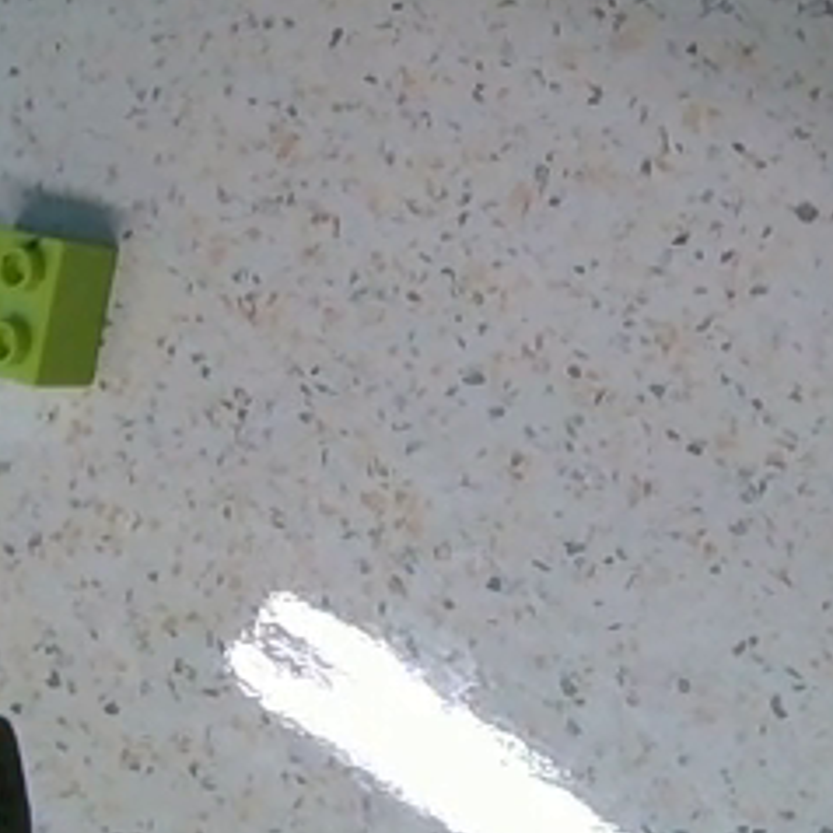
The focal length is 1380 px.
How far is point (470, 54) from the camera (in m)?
0.273
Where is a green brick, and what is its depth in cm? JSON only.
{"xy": [19, 316], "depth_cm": 29.1}
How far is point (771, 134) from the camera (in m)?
0.247
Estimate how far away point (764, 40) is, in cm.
24.8
